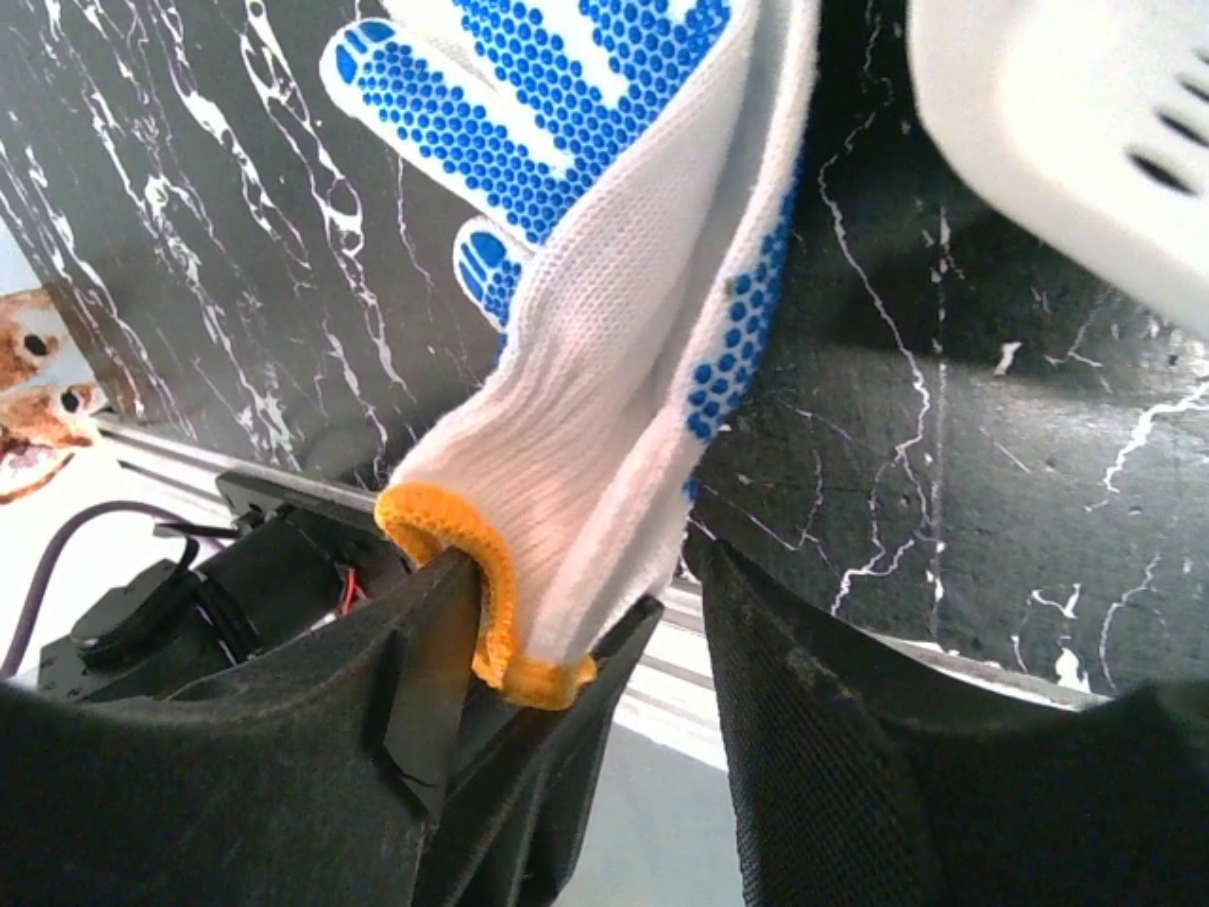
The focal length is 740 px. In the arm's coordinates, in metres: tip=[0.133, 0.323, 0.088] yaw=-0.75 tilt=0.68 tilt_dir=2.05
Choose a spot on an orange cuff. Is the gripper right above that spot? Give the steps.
Orange cuff: pixel (425, 518)
Going straight down, the gripper lands at: (769, 399)
Gap right in the image: about -0.017 m
Gap up in the image: about 0.018 m (measured in the arm's xy plane; from this camera angle, the point appears below the landing spot)
Image right, in the arm's axes = (cos(yaw), sin(yaw)) = (cos(-0.75), sin(-0.75)) = (0.732, -0.682)
Image up, in the arm's axes = (-sin(yaw), cos(yaw)) = (0.682, 0.732)
Move = gap right * image right + gap up * image up = -0.017 * (0.732, -0.682) + 0.018 * (0.682, 0.732) = (0.000, 0.025) m
Goal = tip + move = (0.133, 0.323) + (0.000, 0.025) = (0.133, 0.348) m
Length of the move = sqrt(0.000^2 + 0.025^2) = 0.025 m
Lined up (within 0.02 m)? 0.025 >= 0.02, so no
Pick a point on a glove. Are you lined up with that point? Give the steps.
Glove: pixel (669, 140)
Going straight down, the gripper lands at: (769, 399)
Gap right in the image: about -0.002 m
Gap up in the image: about 0.074 m
Image right, in the arm's axes = (cos(yaw), sin(yaw)) = (cos(-0.75), sin(-0.75)) = (0.732, -0.682)
Image up, in the arm's axes = (-sin(yaw), cos(yaw)) = (0.682, 0.732)
Move = gap right * image right + gap up * image up = -0.002 * (0.732, -0.682) + 0.074 * (0.682, 0.732) = (0.049, 0.056) m
Goal = tip + move = (0.133, 0.323) + (0.049, 0.056) = (0.182, 0.379) m
Length of the move = sqrt(0.049^2 + 0.056^2) = 0.074 m
Lined up (within 0.02 m)? 0.074 >= 0.02, so no
